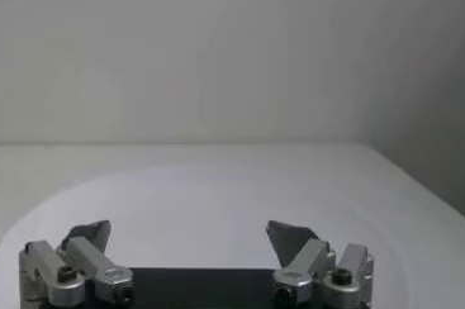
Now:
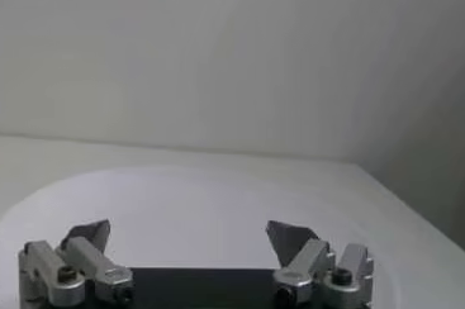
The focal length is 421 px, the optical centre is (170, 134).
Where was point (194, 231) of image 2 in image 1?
[200, 231]
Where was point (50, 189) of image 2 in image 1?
[52, 201]
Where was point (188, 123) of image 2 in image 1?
[190, 117]
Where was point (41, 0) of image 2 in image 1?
[31, 7]
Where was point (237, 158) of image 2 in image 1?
[242, 149]
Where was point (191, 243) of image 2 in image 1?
[198, 245]
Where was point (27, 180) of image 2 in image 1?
[32, 191]
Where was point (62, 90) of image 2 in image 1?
[61, 95]
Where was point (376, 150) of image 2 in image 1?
[384, 128]
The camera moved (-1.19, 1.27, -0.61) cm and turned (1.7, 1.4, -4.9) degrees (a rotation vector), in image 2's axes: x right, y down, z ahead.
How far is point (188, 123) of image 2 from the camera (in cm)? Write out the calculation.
Same point in image 1: (190, 117)
Lens distortion: small
Corrected for the turn = (190, 117) rotated by (-1.7, -1.4, 4.9) degrees = (181, 131)
Shift in y = 131 - 123 = 8 px, too small to triangulate
Depth by eye ≈ 65.4 cm
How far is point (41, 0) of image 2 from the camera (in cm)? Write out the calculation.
Same point in image 1: (31, 7)
Lens distortion: small
Corrected for the turn = (31, 7) rotated by (-1.7, -1.4, 4.9) degrees = (32, 8)
Shift in x = 32 - 41 = -9 px, too small to triangulate
Depth by eye ≈ 60.9 cm
